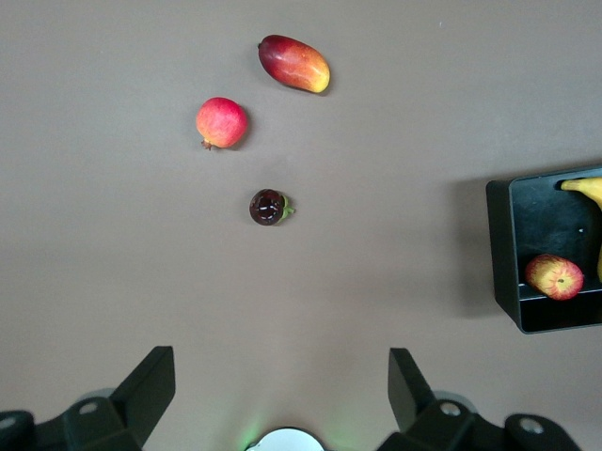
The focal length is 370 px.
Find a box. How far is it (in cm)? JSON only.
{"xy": [503, 255], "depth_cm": 58.2}
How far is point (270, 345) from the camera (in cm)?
69.5
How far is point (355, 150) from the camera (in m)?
0.623
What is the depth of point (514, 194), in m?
0.619
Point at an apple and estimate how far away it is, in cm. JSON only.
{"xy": [555, 276], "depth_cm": 57.4}
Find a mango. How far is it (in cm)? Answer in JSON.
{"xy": [293, 63], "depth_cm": 55.7}
